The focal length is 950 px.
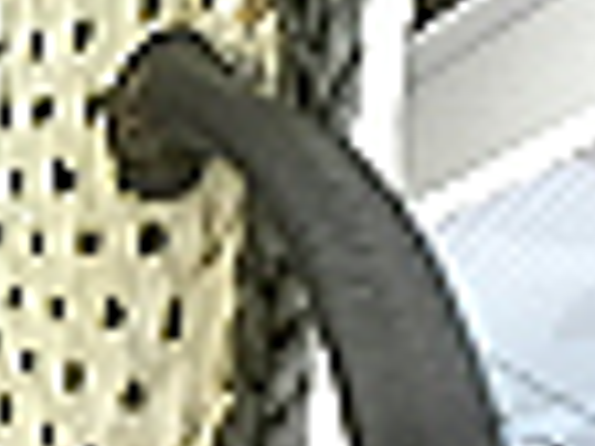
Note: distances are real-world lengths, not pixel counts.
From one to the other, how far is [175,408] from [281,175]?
58 mm

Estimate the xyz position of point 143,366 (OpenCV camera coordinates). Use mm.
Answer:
(-27, 26, 167)

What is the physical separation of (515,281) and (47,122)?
108 millimetres

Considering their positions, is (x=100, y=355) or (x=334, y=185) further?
(x=100, y=355)

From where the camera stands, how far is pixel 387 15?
138 millimetres

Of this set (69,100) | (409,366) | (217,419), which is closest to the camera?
(409,366)

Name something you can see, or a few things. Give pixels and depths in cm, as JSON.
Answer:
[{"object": "dark handle", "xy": [355, 302], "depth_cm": 9.7}]

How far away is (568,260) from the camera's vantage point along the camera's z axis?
0.186 m

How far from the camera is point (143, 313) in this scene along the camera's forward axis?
0.558 feet

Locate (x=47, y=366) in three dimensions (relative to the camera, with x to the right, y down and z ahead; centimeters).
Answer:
(-5.5, 3.2, 20.4)

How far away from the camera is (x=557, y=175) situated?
0.167 m

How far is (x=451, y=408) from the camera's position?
91 mm

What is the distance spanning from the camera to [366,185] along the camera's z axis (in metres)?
0.108

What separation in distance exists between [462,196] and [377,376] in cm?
8.5

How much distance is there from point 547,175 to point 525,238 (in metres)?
0.018

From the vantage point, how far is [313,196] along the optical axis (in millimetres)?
107

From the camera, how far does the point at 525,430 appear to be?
0.244m

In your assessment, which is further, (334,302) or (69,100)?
(69,100)
